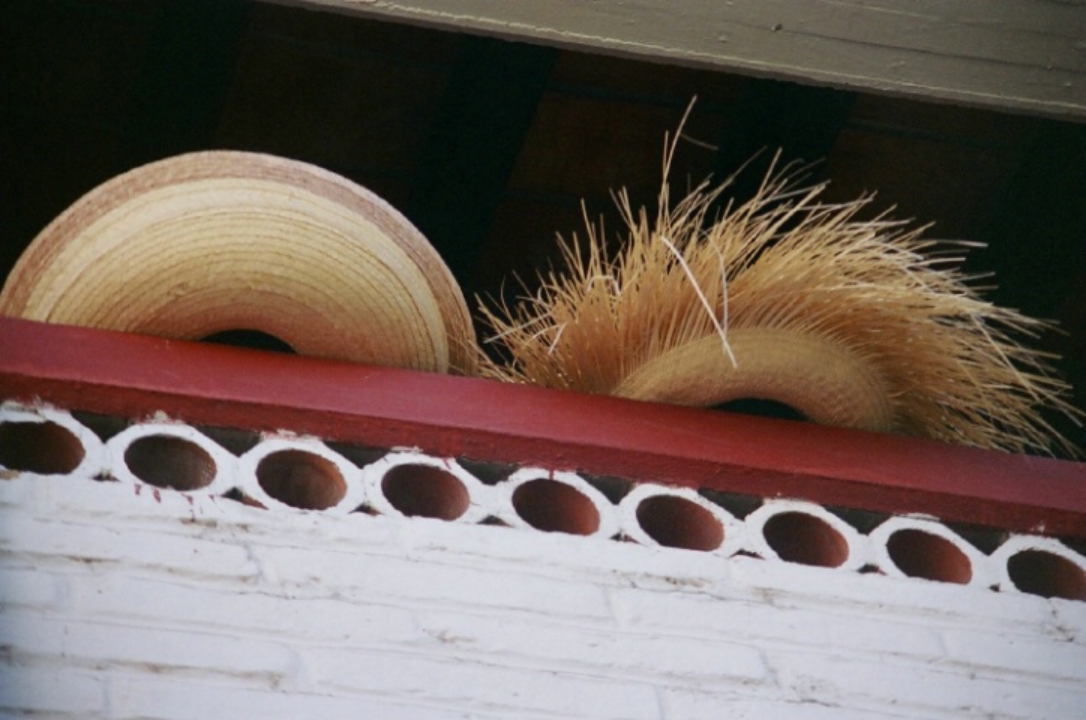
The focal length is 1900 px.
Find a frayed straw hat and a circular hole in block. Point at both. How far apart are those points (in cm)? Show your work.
Frayed straw hat: pixel (783, 321), depth ≈ 139.2 cm
Circular hole in block: pixel (806, 540), depth ≈ 138.1 cm
Offset in the image plane ≈ 16.0 cm
Depth offset = 139.2 - 138.1 = 1.1 cm
Total distance = sqrt(offset in the image plane^2 + depth offset^2) = sqrt(16.0^2 + 1.1^2) = 16.0 cm
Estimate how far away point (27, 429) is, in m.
1.28
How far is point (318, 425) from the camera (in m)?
1.30
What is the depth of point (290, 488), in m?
1.32
